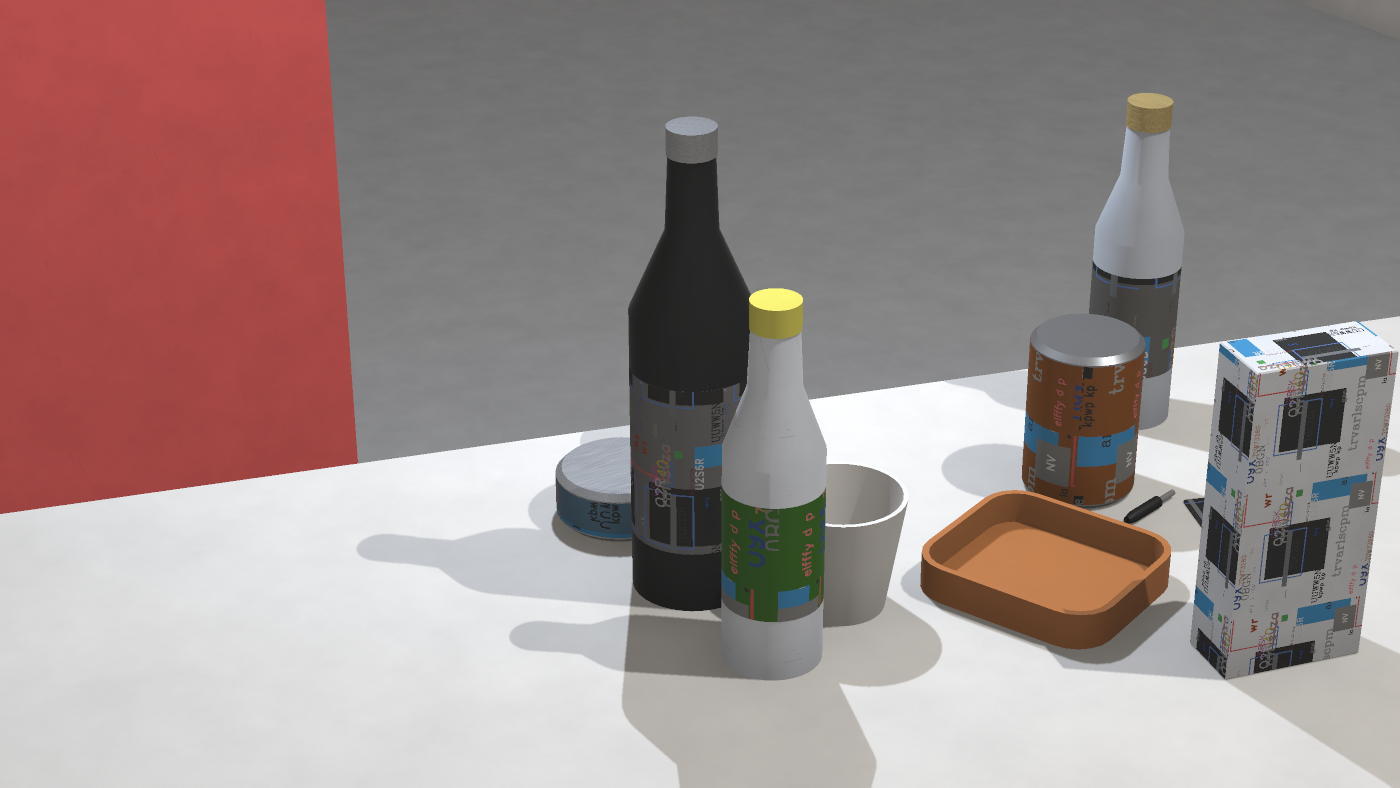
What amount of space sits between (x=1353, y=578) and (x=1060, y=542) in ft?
0.67

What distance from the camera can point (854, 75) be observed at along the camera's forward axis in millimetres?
4600

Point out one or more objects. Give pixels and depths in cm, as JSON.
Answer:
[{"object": "can", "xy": [1083, 409], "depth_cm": 163.7}]

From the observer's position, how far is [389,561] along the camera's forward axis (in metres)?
1.61

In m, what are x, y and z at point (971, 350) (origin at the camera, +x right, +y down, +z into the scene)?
(0.381, -0.061, 3.591)

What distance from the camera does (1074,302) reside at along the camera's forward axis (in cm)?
373.3

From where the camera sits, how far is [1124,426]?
1651mm

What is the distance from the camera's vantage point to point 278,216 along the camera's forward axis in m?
2.91

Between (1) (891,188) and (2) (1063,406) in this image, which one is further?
(1) (891,188)

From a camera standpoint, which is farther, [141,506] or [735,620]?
[141,506]

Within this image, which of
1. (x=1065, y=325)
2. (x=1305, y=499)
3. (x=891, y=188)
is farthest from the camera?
(x=891, y=188)

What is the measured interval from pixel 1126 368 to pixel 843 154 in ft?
8.71

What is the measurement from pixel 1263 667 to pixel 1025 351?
2105 millimetres

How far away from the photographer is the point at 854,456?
68.46 inches

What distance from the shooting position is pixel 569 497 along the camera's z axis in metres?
1.64

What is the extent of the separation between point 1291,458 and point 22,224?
1773 millimetres

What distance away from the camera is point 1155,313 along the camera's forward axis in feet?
5.69

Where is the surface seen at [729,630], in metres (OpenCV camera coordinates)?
(0.017, 0.138, 1.494)
